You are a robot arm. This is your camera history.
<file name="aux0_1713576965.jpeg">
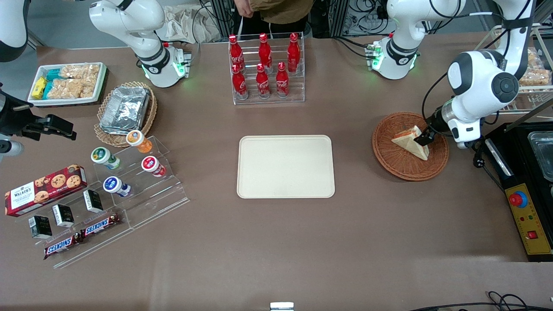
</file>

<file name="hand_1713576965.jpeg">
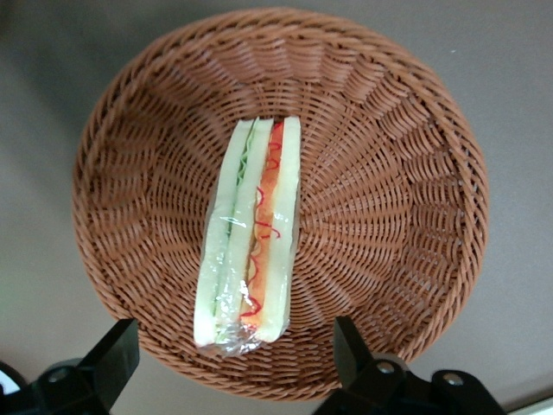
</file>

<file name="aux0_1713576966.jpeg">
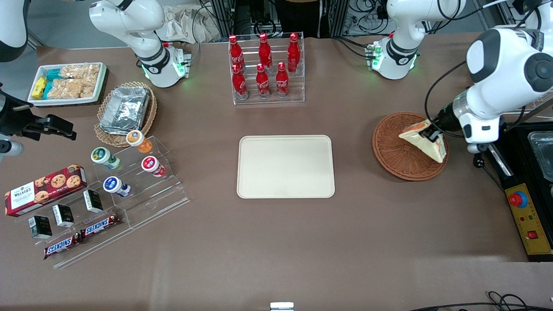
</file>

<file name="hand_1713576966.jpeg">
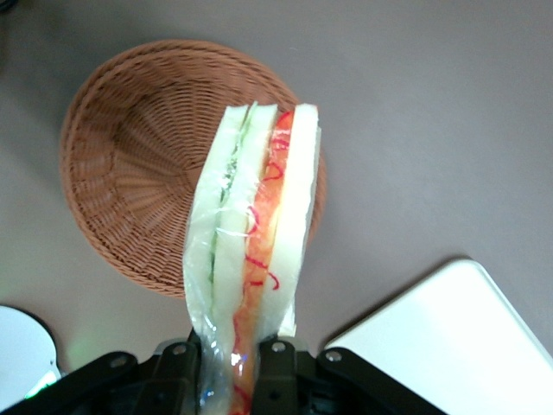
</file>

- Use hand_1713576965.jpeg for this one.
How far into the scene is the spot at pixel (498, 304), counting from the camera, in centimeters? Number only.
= 30.2
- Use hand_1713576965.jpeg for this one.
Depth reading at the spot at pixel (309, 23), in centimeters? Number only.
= 19.1
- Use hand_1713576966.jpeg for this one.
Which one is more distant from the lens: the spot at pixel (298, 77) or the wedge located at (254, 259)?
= spot at pixel (298, 77)
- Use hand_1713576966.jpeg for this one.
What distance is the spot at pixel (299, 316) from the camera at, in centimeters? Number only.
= 48.7
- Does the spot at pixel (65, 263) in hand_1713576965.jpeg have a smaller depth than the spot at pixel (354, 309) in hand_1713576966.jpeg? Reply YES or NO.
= YES
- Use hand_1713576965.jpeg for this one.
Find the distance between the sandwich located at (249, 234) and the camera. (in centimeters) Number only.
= 19.7
